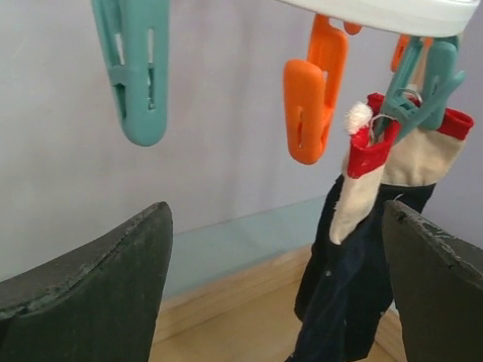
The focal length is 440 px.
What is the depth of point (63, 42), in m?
0.46
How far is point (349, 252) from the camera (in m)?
0.23
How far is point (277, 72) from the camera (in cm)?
64.6
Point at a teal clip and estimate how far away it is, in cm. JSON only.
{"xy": [129, 2], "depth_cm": 13.5}
